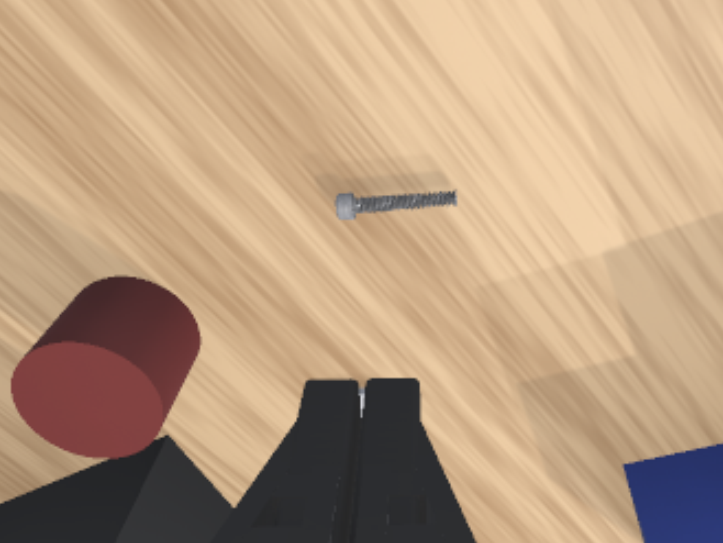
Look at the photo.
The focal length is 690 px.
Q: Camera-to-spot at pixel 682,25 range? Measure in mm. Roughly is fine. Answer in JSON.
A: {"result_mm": 135}
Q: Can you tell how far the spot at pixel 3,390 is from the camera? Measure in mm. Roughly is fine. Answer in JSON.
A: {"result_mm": 204}
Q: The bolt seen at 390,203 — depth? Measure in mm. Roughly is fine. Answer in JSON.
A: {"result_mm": 158}
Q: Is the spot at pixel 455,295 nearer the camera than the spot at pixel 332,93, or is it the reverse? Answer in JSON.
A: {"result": "spot at pixel 332,93"}
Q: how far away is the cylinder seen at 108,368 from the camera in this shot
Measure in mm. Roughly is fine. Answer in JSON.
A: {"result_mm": 160}
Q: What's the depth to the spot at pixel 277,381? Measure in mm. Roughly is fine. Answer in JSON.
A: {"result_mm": 193}
